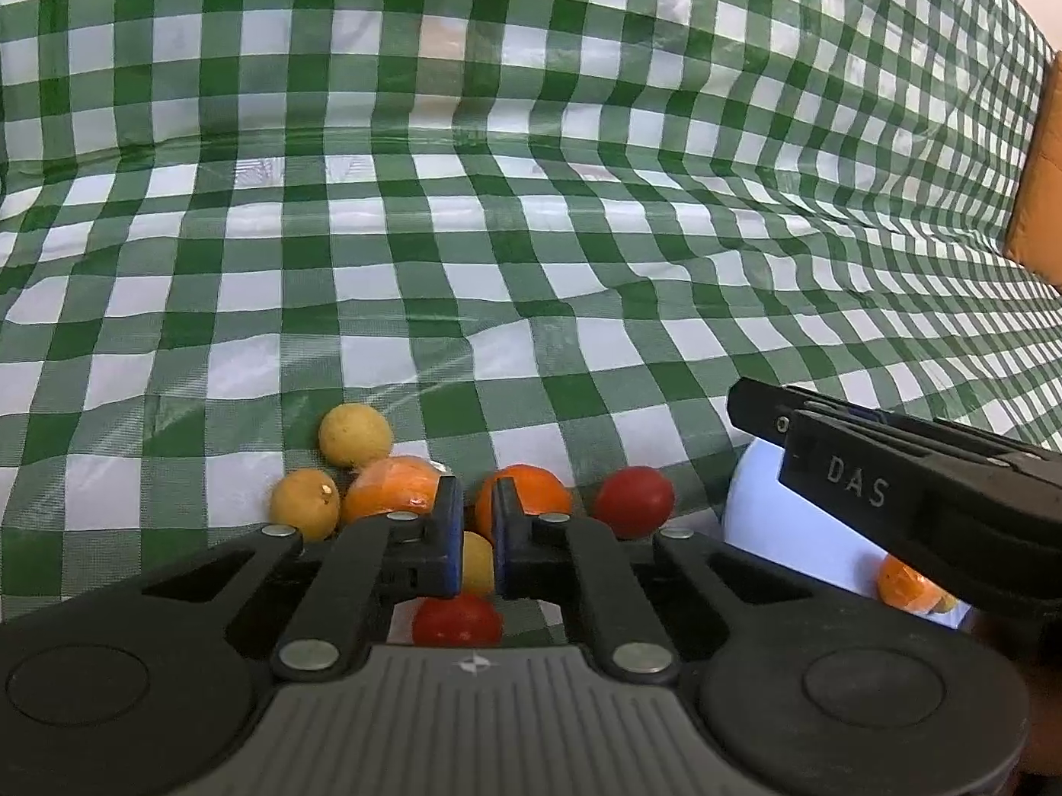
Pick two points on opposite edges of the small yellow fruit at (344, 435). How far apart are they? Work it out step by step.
True size: about 2.9 cm
Endpoints: (318, 435), (392, 435)
Apparent size = 392 - 318 = 74 px
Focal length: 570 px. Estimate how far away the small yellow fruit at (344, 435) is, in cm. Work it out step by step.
Depth = focal length * true size / apparent size = 570 * 2.9 / 74 = 22.3 cm
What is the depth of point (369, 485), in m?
0.188
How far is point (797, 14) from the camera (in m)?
0.391
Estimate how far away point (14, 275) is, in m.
0.240
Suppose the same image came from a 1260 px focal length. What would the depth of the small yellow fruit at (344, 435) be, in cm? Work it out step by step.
Depth = focal length * true size / apparent size = 1260 * 2.9 / 74 = 49.4 cm
